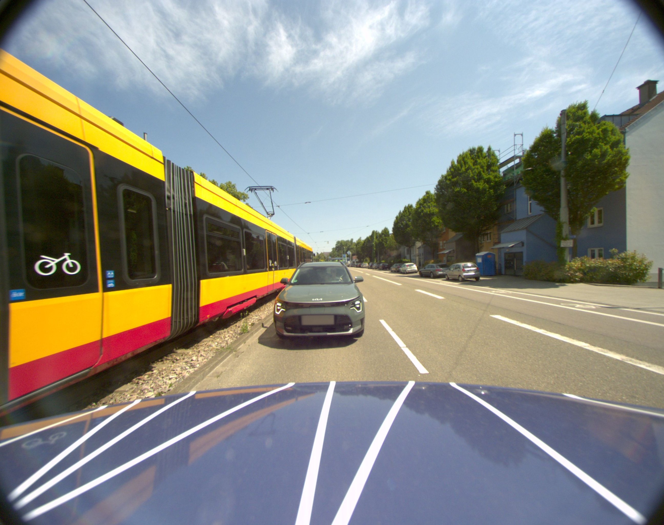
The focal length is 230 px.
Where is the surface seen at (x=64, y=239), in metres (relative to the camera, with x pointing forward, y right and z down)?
(2.29, -2.64, -0.25)

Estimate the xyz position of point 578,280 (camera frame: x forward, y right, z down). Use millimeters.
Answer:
(13864, 14575, 935)

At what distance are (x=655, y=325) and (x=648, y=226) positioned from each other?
1462 cm

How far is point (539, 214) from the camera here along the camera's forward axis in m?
19.1

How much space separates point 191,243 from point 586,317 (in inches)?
405

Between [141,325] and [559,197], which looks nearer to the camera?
[141,325]

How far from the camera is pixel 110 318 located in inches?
106

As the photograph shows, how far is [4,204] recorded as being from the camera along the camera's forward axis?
3.35m

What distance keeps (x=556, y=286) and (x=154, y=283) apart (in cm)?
1924

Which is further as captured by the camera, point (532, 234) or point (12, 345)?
point (532, 234)

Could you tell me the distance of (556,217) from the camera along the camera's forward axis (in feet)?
52.3

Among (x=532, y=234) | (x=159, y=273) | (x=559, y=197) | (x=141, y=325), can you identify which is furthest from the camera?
(x=532, y=234)

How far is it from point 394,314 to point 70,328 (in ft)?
22.3

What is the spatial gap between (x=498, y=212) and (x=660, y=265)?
35.5 ft

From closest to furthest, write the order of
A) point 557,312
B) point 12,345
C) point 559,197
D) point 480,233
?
point 12,345, point 557,312, point 559,197, point 480,233

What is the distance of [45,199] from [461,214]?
1064 inches

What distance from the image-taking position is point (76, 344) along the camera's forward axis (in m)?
2.34

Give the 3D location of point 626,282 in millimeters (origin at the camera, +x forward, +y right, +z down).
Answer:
(14070, 17689, 1044)

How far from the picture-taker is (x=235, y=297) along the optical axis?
19.8 ft

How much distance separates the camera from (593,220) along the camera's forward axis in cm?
1634

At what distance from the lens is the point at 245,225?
691 centimetres

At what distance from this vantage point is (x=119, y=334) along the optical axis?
2821 millimetres

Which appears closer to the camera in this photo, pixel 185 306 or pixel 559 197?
pixel 185 306
